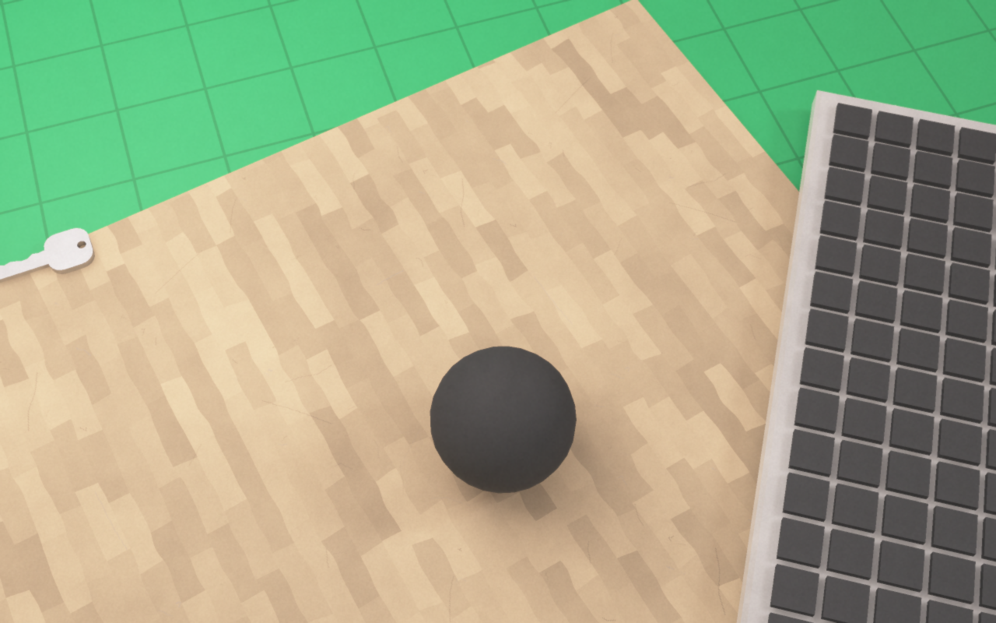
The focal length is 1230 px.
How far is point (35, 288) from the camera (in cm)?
53.6
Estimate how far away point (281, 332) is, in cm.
52.8
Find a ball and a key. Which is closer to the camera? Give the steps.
Ball: at (503, 419), depth ~ 45.0 cm
Key: at (54, 255), depth ~ 54.1 cm
Depths: 45.0 < 54.1
Closer: ball
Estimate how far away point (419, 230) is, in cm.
55.5
